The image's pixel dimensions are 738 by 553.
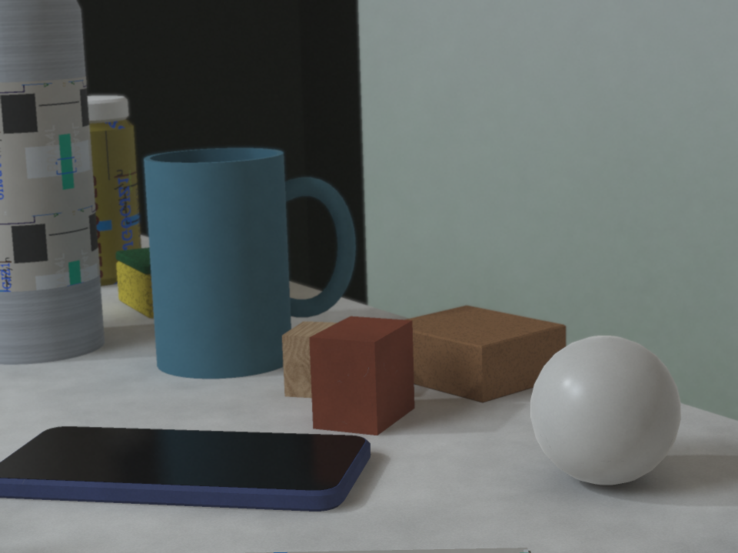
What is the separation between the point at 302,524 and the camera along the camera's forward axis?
494mm

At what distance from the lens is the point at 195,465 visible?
0.536m

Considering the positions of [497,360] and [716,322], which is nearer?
[497,360]

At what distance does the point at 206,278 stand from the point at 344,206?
0.285 ft

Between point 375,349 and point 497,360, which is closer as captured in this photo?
point 375,349

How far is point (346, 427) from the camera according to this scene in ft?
1.964

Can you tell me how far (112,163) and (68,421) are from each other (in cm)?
32.9

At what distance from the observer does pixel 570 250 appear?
116.2 cm

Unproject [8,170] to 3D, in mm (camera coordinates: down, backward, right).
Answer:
(-56, -714, -188)

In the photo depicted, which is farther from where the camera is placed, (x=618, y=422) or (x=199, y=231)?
(x=199, y=231)

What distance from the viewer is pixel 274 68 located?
3.198m

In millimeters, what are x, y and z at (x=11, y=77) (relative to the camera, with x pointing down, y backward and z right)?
(-102, -705, -184)

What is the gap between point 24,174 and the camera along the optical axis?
0.716 metres

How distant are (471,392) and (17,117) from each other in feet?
0.908

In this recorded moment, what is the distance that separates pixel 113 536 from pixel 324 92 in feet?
10.499

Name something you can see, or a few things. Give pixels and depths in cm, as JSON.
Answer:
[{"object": "block", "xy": [362, 375], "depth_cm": 59.1}, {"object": "phone", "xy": [186, 468], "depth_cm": 53.4}]

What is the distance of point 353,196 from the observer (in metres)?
3.695

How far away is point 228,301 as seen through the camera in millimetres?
686
